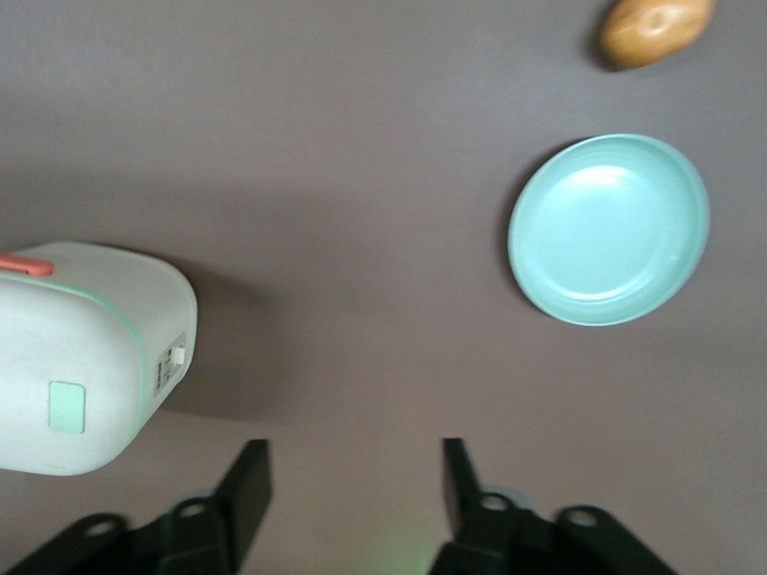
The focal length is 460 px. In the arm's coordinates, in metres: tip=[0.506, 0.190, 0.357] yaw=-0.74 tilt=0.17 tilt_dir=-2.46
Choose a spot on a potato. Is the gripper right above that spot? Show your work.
Potato: at (642, 30)
Going straight down, the gripper lands at: (388, 241)
Gap right in the picture ≈ 0.224 m
Gap up in the picture ≈ 0.187 m
Picture right, in the arm's axes = (cos(yaw), sin(yaw)) = (cos(-0.74), sin(-0.74)) = (0.738, -0.674)
Picture up, in the arm's axes = (-sin(yaw), cos(yaw)) = (0.674, 0.738)
Move = gap right × picture right + gap up × picture up = 0.224 × (0.738, -0.674) + 0.187 × (0.674, 0.738) = (0.291, -0.013) m
New position = tip + move = (0.506, 0.190) + (0.291, -0.013) = (0.797, 0.177) m
Distance to move = √(0.291² + (-0.013)²) = 0.291 m
Lined up (within 0.02 m)? 0.291 ≥ 0.02, so no
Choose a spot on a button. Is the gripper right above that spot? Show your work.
Button: at (67, 395)
Going straight down, the gripper lands at: (388, 241)
Gap right in the picture ≈ -0.240 m
Gap up in the picture ≈ -0.077 m
Picture right, in the arm's axes = (cos(yaw), sin(yaw)) = (cos(-0.74), sin(-0.74)) = (0.738, -0.674)
Picture up, in the arm's axes = (-sin(yaw), cos(yaw)) = (0.674, 0.738)
Move = gap right × picture right + gap up × picture up = -0.240 × (0.738, -0.674) + (-0.077) × (0.674, 0.738) = (-0.229, 0.105) m
New position = tip + move = (0.506, 0.190) + (-0.229, 0.105) = (0.277, 0.295) m
Distance to move = √((-0.229)² + 0.105²) = 0.252 m
Lined up (within 0.02 m)? 0.252 ≥ 0.02, so no
